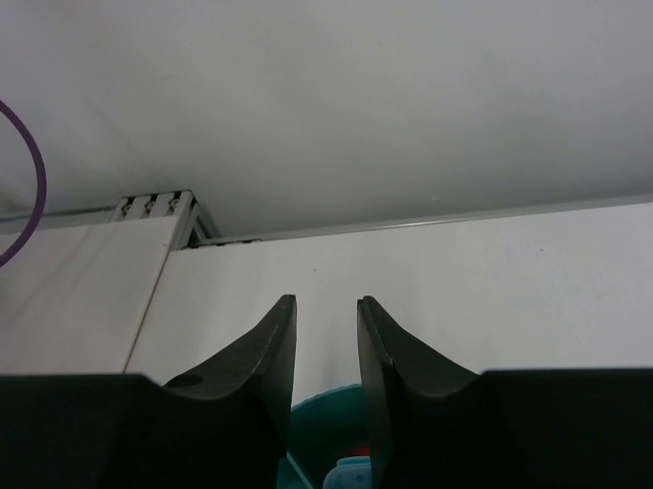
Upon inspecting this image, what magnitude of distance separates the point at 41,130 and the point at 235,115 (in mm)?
220

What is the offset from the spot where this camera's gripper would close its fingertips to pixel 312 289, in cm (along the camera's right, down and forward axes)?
(-1.6, 1.3, 20.0)

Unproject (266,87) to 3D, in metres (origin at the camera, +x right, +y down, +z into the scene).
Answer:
(-0.065, -0.158, 0.388)

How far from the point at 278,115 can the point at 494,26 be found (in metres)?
0.213

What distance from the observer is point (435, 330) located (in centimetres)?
30.4

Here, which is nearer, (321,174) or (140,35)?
(140,35)

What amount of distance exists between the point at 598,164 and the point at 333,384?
37.1 cm

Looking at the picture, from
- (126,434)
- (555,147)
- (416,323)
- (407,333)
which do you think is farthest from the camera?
(555,147)

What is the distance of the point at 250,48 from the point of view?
1.184ft

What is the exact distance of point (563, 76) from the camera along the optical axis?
366mm

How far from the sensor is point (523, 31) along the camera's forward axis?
34.0 cm

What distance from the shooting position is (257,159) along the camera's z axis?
0.449m

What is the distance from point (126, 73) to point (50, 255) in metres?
0.210

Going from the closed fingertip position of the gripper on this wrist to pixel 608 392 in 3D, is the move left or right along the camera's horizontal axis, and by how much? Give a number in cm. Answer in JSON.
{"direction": "right", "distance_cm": 2.5}

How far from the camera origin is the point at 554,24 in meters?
0.335

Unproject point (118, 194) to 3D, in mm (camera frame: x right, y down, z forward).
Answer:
(-265, -68, 491)

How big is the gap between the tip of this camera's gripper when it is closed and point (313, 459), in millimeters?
89

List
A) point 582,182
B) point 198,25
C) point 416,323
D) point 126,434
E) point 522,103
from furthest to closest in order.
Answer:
1. point 582,182
2. point 522,103
3. point 198,25
4. point 416,323
5. point 126,434

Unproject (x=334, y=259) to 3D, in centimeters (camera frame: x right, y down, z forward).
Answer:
(0.0, 0.9, 36.7)

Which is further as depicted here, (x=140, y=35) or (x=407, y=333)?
(x=140, y=35)

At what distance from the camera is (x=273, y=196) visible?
1.591 feet

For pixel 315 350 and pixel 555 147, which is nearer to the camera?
pixel 315 350

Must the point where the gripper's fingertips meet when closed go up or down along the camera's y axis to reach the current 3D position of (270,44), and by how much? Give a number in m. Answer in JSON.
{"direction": "up", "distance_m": 0.206}

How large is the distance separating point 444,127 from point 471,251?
5.54 inches

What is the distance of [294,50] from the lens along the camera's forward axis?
0.361 meters

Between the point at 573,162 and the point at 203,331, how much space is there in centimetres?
41.5

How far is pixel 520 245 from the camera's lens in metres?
0.343
